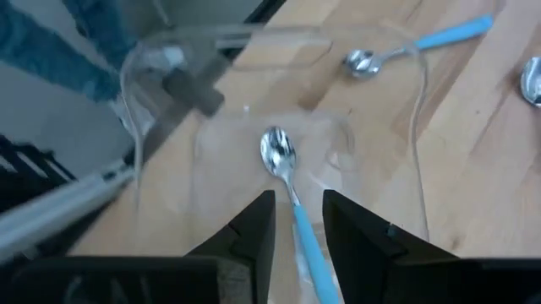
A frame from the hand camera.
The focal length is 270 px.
- From the camera's view, if a tape measure were pulled out from the light-blue plastic handle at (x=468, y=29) to reach the gripper, which way would it extend, right or left?
- Left
- Which word, right or left, makes 'the light-blue plastic handle is not to the ___ of the gripper' true from the camera's view?
- Left
